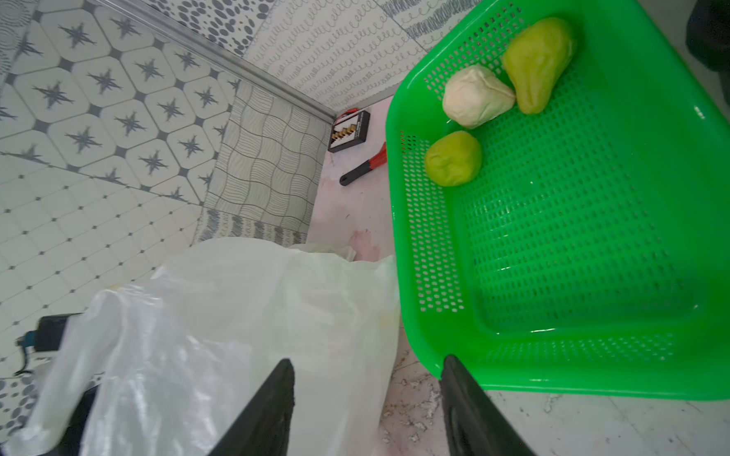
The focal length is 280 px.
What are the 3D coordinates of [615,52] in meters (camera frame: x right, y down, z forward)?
(0.212, -0.139, 0.229)

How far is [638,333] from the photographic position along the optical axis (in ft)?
0.757

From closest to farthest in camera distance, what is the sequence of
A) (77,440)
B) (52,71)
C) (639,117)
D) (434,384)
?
(639,117) → (77,440) → (434,384) → (52,71)

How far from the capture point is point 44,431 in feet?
0.764

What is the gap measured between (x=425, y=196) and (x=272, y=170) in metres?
0.499

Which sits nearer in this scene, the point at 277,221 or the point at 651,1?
the point at 651,1

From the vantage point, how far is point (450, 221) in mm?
388

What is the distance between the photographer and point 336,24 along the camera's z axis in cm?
48.2

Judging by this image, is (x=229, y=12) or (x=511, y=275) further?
(x=229, y=12)

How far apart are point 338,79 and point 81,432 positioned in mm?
663

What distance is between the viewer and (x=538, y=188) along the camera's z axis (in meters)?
0.316

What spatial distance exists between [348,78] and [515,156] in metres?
0.436

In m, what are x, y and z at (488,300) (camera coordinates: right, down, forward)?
(0.149, 0.081, 0.337)

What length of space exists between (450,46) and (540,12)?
9.9 centimetres

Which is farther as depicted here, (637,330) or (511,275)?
(511,275)

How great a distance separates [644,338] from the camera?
0.708 ft

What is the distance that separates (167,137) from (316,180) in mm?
370

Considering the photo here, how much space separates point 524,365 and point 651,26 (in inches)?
9.73

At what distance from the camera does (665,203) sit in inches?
9.10

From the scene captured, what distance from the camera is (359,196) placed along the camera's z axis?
1.965 ft

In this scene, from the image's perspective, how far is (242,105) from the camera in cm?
68.5

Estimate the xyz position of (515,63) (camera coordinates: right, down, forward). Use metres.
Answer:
(0.172, -0.177, 0.310)

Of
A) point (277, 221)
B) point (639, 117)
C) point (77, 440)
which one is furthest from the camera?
point (277, 221)
